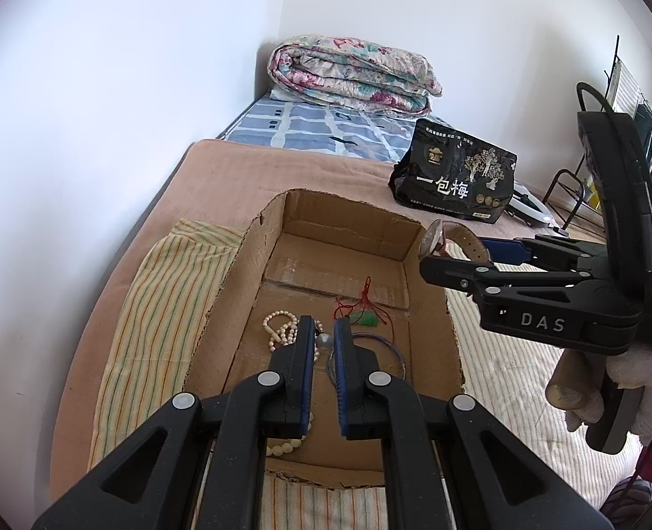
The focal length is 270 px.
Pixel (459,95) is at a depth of 134.8 cm.
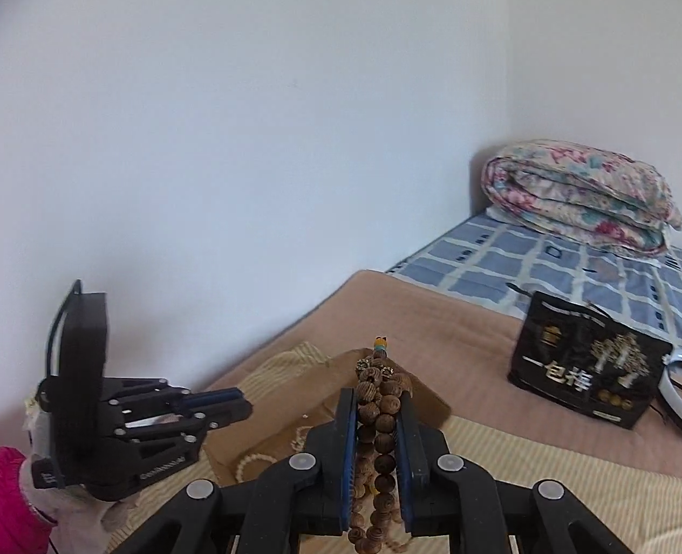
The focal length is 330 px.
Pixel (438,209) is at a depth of 98.3 cm.
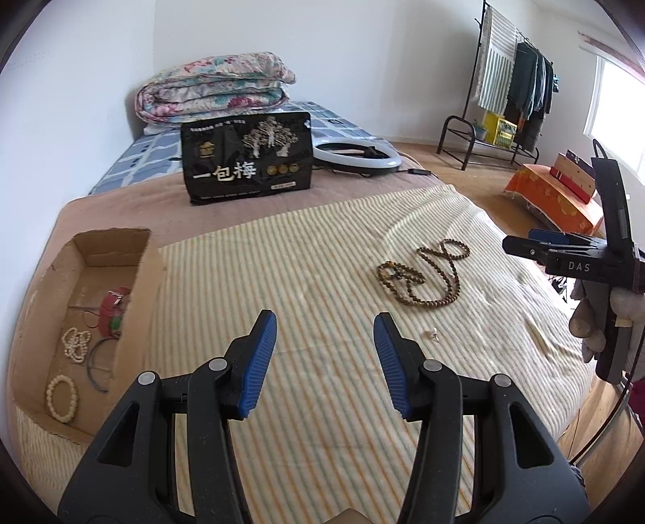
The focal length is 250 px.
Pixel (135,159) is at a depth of 64.1 cm.
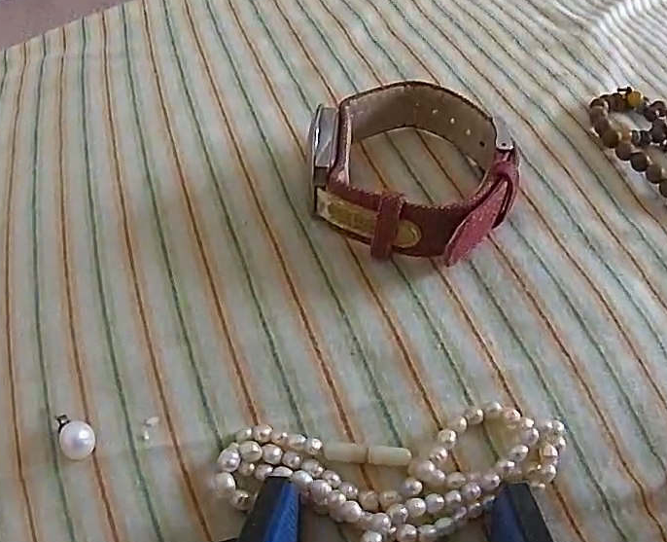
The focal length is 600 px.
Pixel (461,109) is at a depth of 17.6 cm.
